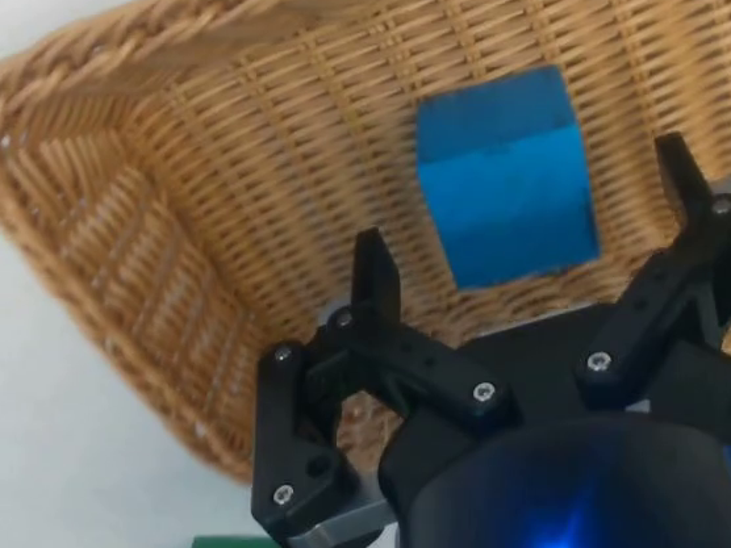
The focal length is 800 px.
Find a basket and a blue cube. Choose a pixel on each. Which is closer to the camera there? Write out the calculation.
Basket: at (205, 137), depth ≈ 29.2 cm
Blue cube: at (504, 179), depth ≈ 24.4 cm
Compare the depths: 24.4 < 29.2
Closer: blue cube
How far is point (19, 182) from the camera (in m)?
0.253
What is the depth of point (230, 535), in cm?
45.1
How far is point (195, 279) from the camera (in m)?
0.316
